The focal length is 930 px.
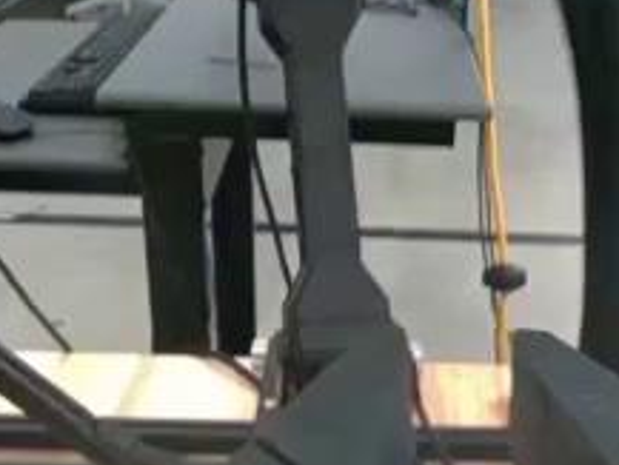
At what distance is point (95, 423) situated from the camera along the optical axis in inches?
26.50

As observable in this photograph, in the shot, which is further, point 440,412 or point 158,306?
point 158,306

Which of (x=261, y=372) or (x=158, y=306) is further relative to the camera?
(x=158, y=306)

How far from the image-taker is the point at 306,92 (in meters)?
0.636

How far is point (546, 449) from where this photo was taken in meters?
0.091

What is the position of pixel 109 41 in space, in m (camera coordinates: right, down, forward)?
(-0.293, -0.285, 1.390)

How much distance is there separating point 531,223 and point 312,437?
2.996 m

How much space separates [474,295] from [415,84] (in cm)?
153.3

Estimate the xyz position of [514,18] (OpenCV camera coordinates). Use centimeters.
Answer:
(117.9, -122.3, 515.6)

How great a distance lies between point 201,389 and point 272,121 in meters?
0.358

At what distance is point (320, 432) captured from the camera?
0.076m

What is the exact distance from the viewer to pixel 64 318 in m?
2.492

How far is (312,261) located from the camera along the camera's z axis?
63.1 cm

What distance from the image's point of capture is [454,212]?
302.4 centimetres

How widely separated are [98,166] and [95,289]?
1.583 meters

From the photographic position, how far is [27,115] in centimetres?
117.3

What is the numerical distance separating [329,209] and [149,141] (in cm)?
50.1

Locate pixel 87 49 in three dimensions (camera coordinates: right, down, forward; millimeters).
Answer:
(-322, -268, 1373)

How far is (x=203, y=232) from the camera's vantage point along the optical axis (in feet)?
3.785

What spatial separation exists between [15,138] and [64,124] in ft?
0.222
